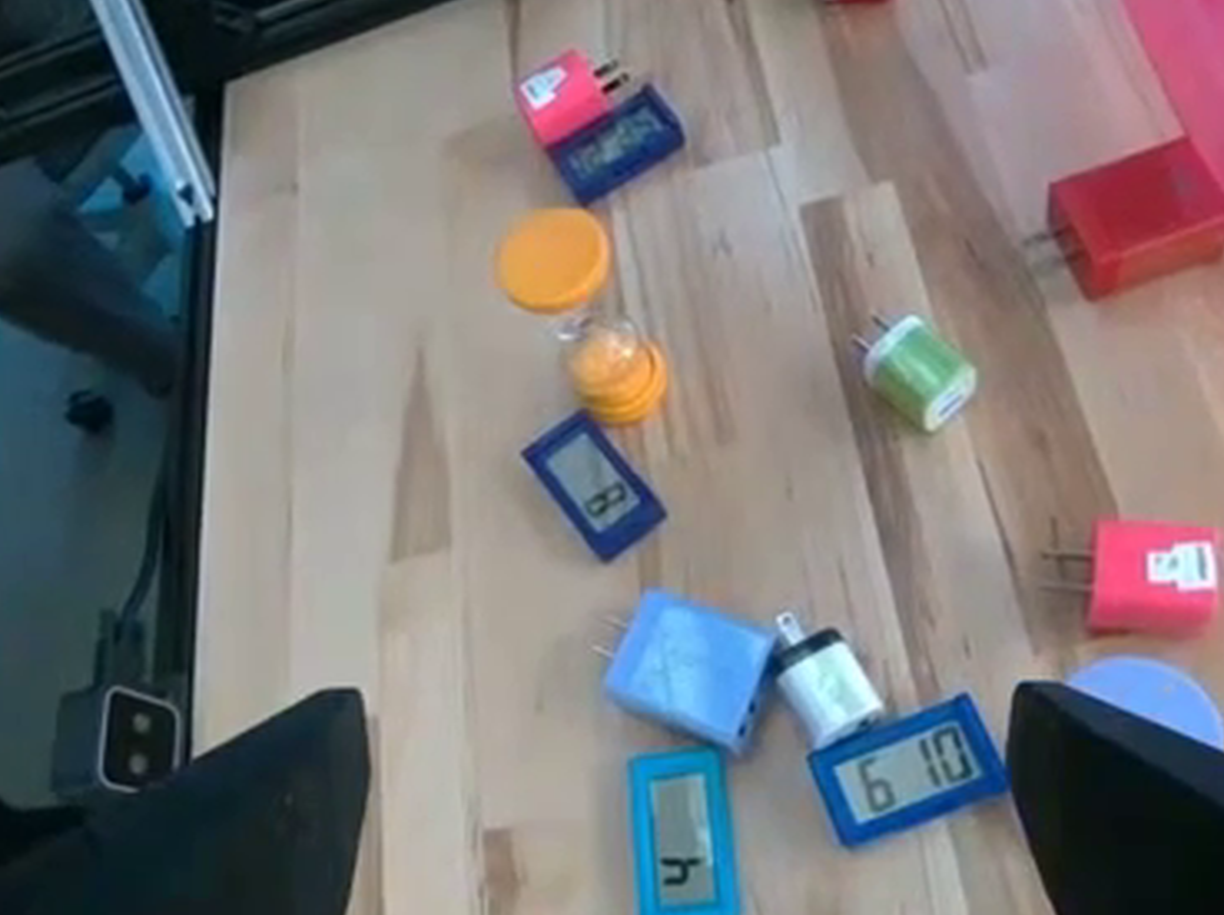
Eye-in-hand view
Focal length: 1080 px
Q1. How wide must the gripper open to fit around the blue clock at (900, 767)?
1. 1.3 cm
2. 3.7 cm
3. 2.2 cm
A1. 2

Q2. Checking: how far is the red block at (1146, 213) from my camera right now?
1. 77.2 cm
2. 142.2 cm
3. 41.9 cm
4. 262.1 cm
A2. 3

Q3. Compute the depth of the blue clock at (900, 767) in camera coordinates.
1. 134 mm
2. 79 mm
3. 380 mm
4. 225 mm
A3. 3

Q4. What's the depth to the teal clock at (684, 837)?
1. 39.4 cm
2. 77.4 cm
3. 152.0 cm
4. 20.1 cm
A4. 1

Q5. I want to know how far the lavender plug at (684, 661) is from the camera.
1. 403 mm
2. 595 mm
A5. 1

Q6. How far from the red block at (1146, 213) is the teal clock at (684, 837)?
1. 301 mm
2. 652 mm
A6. 1

